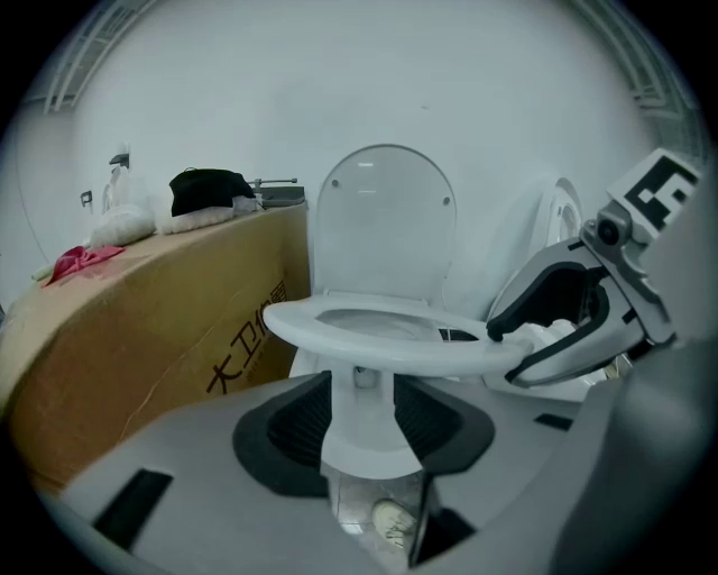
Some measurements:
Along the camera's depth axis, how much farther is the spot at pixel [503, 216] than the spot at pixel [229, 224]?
0.336 m
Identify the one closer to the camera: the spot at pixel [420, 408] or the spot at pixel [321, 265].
the spot at pixel [420, 408]
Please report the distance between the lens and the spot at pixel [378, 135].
0.466 m
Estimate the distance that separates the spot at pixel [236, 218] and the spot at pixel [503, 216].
0.931 m
